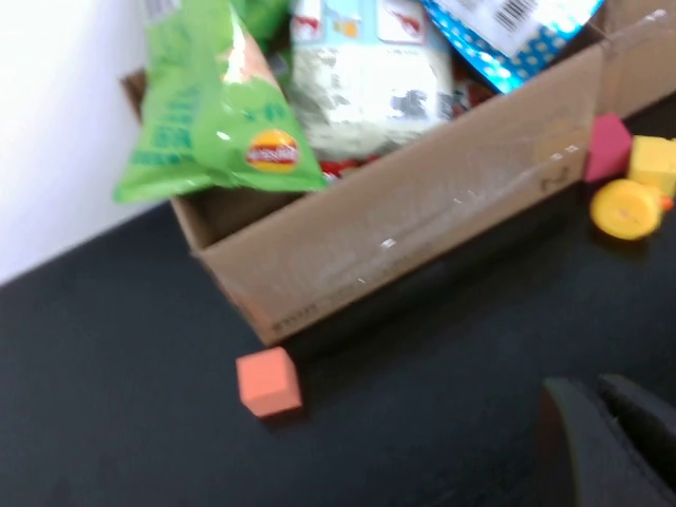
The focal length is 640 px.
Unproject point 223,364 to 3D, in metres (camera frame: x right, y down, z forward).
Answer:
(-0.090, 0.084, 0.518)

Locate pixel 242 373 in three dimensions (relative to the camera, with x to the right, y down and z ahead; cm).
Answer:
(-6.8, 8.2, 47.1)

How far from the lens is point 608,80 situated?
52.7 centimetres

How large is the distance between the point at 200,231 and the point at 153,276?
5.70 inches

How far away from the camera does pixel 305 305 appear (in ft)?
1.604

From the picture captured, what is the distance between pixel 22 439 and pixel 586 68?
0.511 metres

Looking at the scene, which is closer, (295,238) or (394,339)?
(295,238)

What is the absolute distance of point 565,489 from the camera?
0.093 meters

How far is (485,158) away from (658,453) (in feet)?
1.240

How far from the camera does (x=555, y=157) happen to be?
1.637ft

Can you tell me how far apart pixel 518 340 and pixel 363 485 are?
15.5 centimetres

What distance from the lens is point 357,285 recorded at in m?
0.502

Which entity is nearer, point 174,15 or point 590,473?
point 590,473

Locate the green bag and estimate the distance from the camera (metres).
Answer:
(210, 116), 0.375 metres

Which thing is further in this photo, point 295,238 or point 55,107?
point 55,107

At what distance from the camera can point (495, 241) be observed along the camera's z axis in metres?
0.528

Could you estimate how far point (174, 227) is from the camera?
2.002 feet

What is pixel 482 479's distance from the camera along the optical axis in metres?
0.431
